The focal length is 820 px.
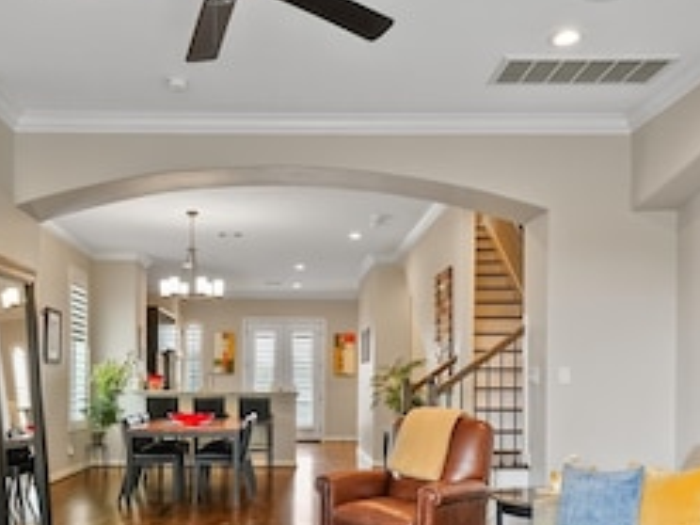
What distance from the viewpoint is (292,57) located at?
14.8ft

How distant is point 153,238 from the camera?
32.5ft

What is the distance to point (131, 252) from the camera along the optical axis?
1075 cm

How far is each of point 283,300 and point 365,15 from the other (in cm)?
1182

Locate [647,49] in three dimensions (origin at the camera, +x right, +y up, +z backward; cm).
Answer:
(151, 106, -459)

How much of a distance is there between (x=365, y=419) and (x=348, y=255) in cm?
256

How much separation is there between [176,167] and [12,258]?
1.23m

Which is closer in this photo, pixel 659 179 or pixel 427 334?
pixel 659 179

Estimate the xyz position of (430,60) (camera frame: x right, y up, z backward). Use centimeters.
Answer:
(40, 104, -463)

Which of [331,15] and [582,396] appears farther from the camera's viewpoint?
[582,396]

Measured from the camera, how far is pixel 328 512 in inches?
185

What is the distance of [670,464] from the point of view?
534cm

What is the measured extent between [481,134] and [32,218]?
3.09 m

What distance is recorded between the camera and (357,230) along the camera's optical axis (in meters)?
9.73

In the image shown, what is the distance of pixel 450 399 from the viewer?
28.5ft

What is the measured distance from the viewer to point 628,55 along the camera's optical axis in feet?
15.3

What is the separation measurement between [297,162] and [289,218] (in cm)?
369

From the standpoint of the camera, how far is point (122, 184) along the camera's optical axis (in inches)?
215

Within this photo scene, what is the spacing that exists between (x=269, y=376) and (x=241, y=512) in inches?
293

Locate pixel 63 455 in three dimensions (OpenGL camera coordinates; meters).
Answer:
(-3.31, -2.22, -8.95)

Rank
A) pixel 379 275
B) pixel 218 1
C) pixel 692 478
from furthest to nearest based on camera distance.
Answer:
pixel 379 275 > pixel 692 478 > pixel 218 1

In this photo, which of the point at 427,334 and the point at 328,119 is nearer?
the point at 328,119

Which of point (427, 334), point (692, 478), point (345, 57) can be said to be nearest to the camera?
point (692, 478)
